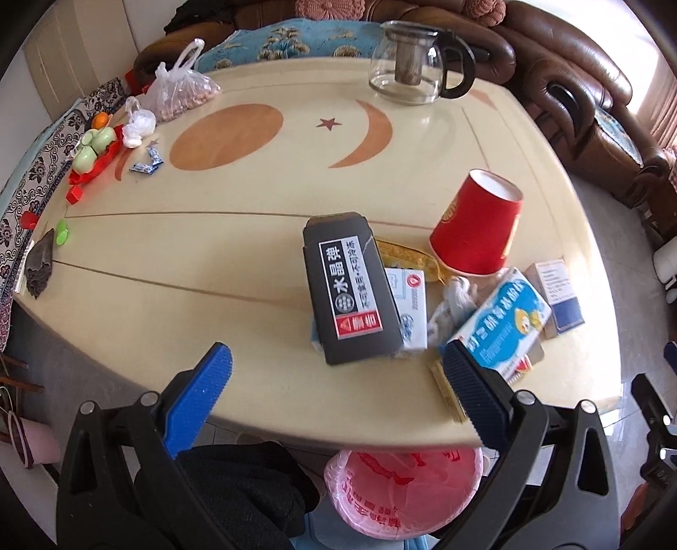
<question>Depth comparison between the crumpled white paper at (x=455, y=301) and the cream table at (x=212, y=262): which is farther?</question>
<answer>the cream table</answer>
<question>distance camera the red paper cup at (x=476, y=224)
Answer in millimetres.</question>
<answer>I'd estimate 190 mm.</answer>
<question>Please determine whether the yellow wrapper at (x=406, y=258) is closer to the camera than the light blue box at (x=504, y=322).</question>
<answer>no</answer>
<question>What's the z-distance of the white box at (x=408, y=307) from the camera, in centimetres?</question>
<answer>Maybe 19 cm.</answer>
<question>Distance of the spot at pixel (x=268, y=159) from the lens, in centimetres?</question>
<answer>I'd say 32 cm.</answer>
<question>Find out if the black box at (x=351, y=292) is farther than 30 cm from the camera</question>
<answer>no</answer>
